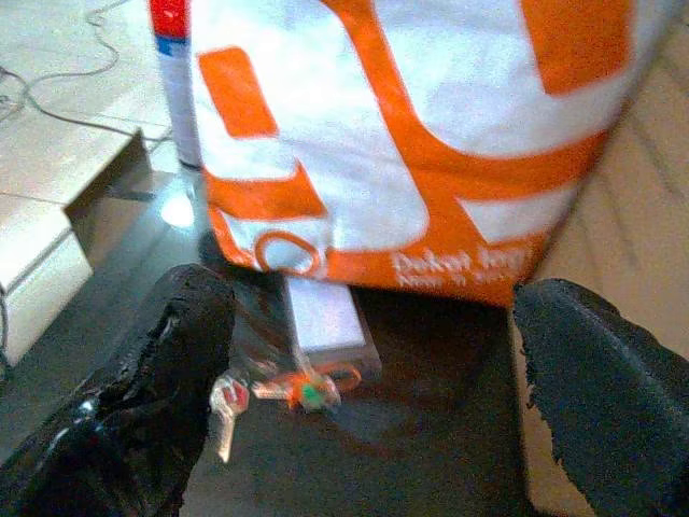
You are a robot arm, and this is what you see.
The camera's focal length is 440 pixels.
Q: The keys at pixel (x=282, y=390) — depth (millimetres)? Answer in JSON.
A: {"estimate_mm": 285}
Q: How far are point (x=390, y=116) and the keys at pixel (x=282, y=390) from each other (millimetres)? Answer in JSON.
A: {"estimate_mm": 184}
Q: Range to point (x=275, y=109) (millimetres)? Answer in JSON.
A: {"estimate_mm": 255}
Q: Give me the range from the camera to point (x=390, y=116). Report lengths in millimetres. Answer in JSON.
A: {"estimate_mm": 241}
